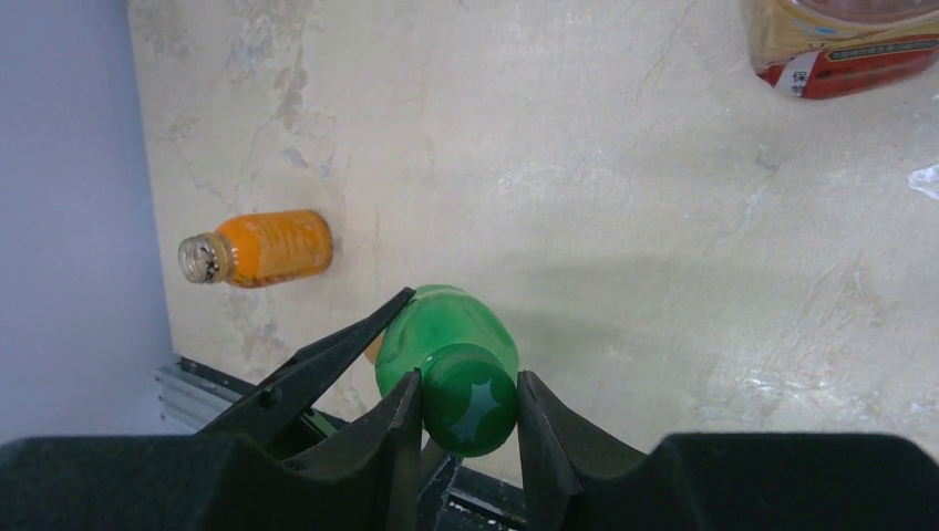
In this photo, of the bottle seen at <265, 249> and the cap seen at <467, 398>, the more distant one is the bottle.
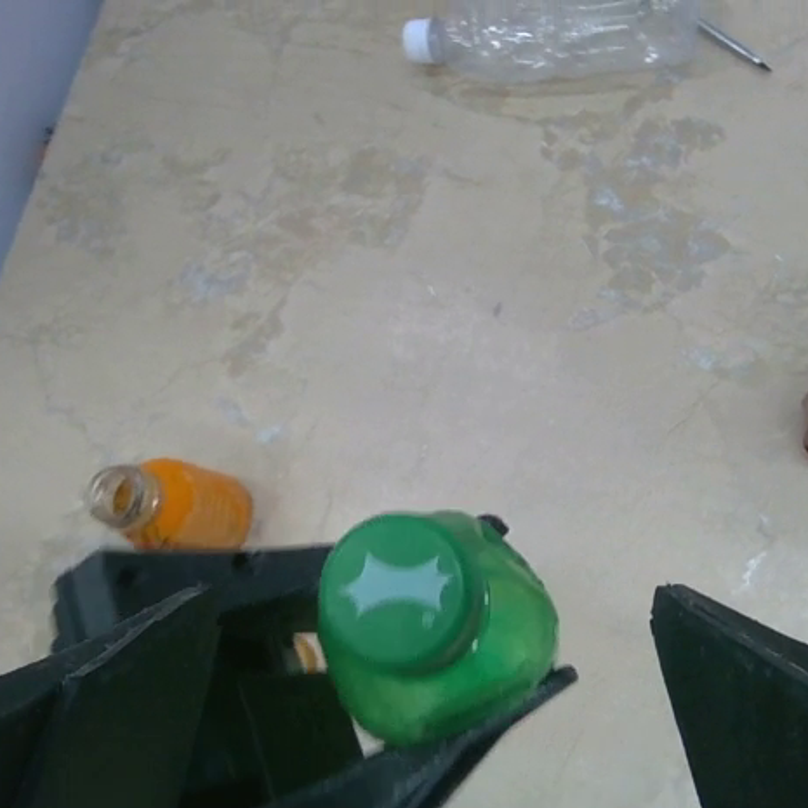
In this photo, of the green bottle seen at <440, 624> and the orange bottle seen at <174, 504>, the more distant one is the orange bottle.
